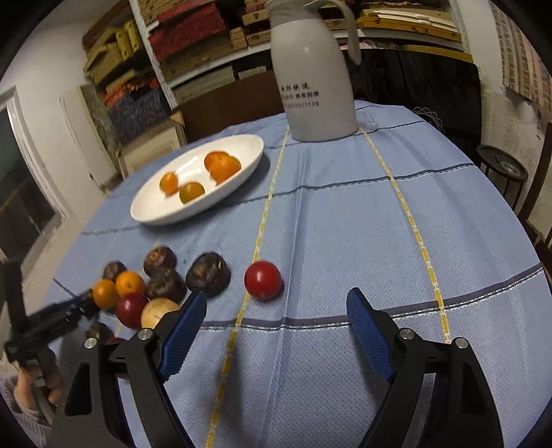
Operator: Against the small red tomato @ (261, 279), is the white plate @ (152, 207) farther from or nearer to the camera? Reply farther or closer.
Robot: Farther.
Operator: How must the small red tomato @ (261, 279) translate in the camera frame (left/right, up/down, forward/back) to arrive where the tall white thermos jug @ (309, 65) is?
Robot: Right 63 millimeters, up 303 millimeters and forward 107 millimeters.
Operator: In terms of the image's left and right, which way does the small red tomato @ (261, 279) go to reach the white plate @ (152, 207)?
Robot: Left.
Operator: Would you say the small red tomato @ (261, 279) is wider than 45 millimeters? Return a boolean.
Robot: False
